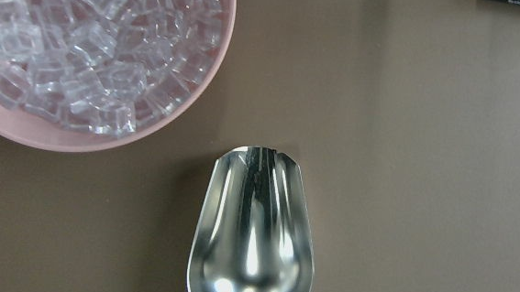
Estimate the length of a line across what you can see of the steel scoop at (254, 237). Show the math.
Actual span ≈ 9.3 cm
Edge pixels: (193, 237), (310, 237)
Span in pixels = 310 − 193 = 117 px
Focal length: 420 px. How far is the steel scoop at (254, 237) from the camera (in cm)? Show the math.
Distance = focal length × actual span / span in pixels = 420 × 9.3 / 117 = 33.4 cm
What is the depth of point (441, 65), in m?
0.390
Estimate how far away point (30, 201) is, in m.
0.356
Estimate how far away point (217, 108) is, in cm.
37.2
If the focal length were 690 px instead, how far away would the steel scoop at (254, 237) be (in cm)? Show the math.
Distance = focal length × actual span / span in pixels = 690 × 9.3 / 117 = 54.8 cm
